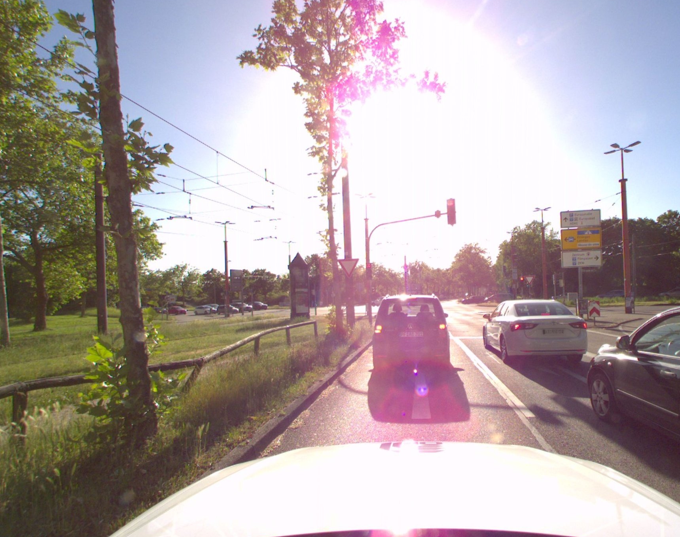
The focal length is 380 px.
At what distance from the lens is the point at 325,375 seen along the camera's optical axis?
706 centimetres

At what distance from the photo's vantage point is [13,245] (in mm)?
31440

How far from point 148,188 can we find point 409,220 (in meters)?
14.3

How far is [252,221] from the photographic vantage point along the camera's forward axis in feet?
79.4

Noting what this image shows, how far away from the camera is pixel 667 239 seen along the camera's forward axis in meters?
51.0

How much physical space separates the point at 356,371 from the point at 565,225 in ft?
60.0

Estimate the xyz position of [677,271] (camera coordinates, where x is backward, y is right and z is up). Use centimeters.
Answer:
(-5434, 5514, -14)

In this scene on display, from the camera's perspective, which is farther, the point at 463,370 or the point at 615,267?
the point at 615,267

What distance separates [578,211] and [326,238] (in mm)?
16076

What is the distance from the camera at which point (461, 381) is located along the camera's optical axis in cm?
674

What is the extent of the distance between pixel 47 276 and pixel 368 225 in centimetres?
2784

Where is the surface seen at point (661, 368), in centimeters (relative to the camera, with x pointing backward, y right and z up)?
(-303, 296, -90)

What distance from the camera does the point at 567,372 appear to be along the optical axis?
22.1 ft

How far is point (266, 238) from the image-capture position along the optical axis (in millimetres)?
23790

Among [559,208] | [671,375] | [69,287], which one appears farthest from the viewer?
[69,287]

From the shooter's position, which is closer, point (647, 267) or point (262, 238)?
point (262, 238)

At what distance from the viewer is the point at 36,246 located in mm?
31140

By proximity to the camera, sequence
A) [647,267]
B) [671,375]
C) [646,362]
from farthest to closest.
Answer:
[647,267]
[646,362]
[671,375]

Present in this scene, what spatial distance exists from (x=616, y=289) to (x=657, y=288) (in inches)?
597

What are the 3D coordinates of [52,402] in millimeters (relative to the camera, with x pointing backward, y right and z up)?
(-6434, -4193, -2001)

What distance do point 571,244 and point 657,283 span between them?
52792 millimetres

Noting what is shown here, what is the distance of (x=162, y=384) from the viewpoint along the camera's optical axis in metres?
4.14
